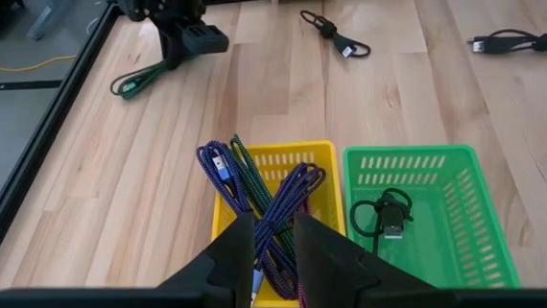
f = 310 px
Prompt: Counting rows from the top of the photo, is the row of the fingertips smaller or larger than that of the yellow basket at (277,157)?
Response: The row number is larger for the fingertips.

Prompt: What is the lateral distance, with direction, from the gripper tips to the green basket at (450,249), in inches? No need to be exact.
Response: Estimate: 7in right.

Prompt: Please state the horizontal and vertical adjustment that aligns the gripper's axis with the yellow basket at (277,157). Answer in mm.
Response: Move 20mm right and 37mm down.

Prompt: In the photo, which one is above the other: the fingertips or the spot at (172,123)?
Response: The spot at (172,123) appears above the fingertips in the photo.

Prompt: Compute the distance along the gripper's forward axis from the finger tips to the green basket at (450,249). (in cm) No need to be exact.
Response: Something like 15cm.

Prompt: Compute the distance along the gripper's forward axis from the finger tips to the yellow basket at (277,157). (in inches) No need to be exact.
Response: Roughly 8in ahead of the tips.

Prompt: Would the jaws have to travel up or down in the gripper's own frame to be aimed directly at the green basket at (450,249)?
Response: Move down.

